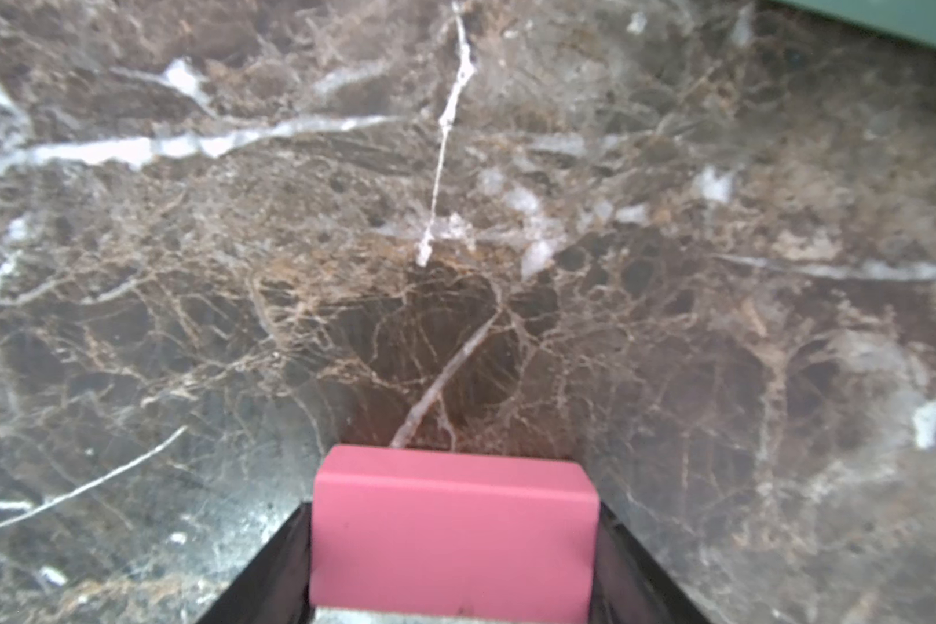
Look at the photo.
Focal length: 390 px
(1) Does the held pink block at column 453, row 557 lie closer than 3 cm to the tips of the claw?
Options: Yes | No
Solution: Yes
